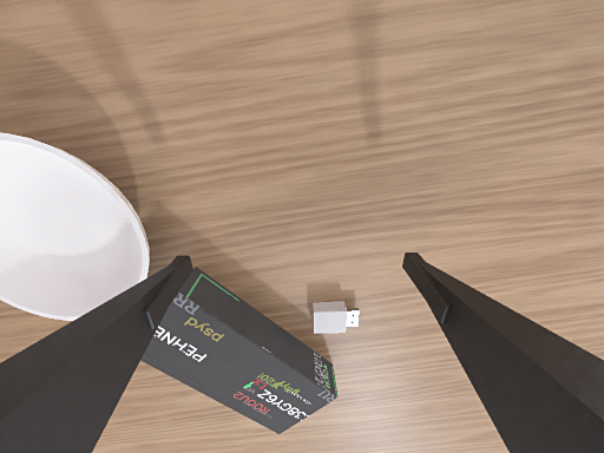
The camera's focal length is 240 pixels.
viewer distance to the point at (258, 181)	5 inches
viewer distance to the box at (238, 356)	6 inches
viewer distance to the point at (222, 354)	6 inches
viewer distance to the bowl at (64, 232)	5 inches
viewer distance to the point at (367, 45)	4 inches
